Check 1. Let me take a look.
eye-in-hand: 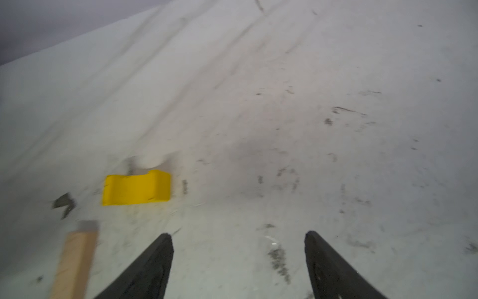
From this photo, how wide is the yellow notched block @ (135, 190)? 0.028 m.
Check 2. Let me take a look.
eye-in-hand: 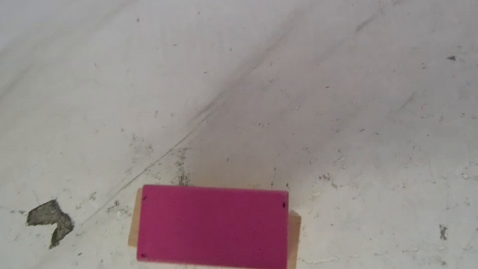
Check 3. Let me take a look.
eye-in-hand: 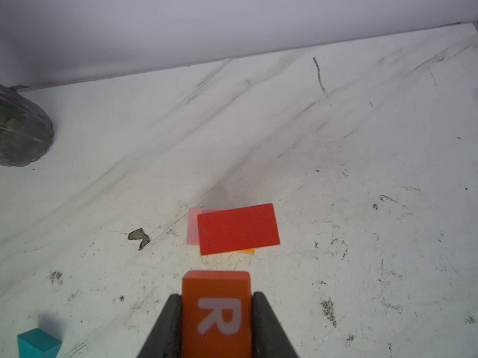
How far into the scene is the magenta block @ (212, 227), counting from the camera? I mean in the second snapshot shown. 0.134 m.
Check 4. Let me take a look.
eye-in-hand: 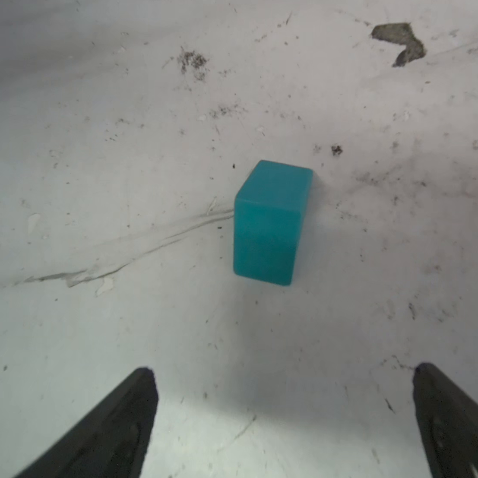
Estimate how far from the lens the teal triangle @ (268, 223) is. 0.126 m.
